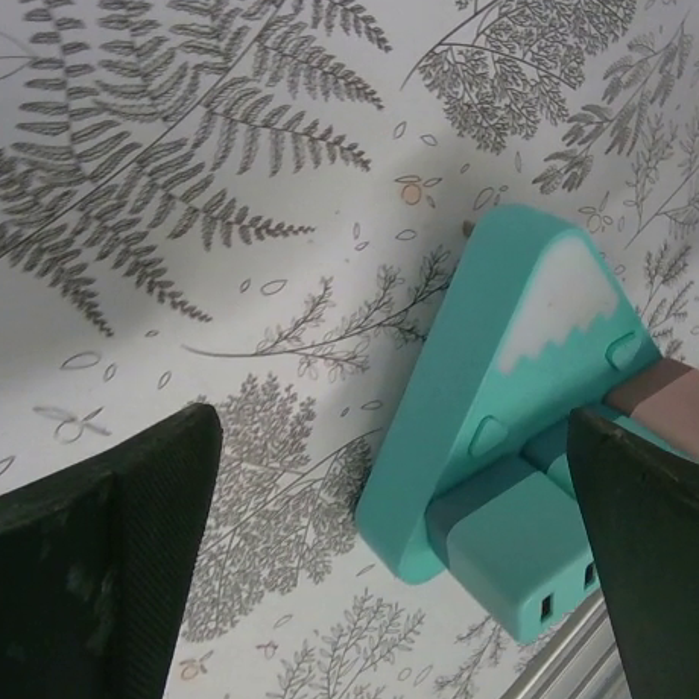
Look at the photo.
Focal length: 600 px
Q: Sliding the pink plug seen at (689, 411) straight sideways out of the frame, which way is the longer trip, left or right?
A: left
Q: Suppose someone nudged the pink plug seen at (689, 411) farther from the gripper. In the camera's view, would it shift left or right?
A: right
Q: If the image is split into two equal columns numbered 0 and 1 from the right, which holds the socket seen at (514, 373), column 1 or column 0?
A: column 0
